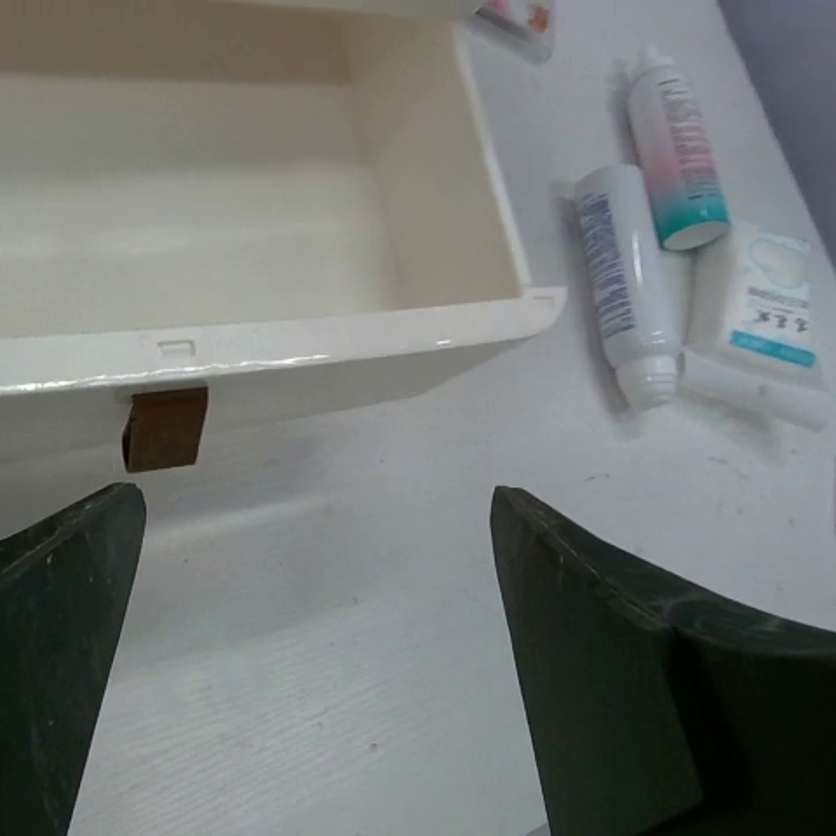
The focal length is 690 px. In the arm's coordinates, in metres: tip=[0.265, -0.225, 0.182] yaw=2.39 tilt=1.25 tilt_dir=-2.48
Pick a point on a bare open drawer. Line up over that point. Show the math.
Bare open drawer: at (316, 331)
Going straight down, the gripper lands at: (160, 578)
Error right in the picture ≈ 0.008 m
Error up in the picture ≈ 0.051 m
Picture right, in the arm's axes = (cos(yaw), sin(yaw)) = (cos(2.39), sin(2.39)) = (-0.731, 0.683)
Picture up, in the arm's axes = (-sin(yaw), cos(yaw)) = (-0.683, -0.731)
Move = error right × picture right + error up × picture up = 0.008 × (-0.731, 0.683) + 0.051 × (-0.683, -0.731) = (-0.041, -0.032) m
Target = tip + move = (0.265, -0.225) + (-0.041, -0.032) = (0.224, -0.257) m
Distance to move = √((-0.041)² + (-0.032)²) = 0.052 m
Lined up already (within 0.02 m)? 0.052 ≥ 0.02, so no
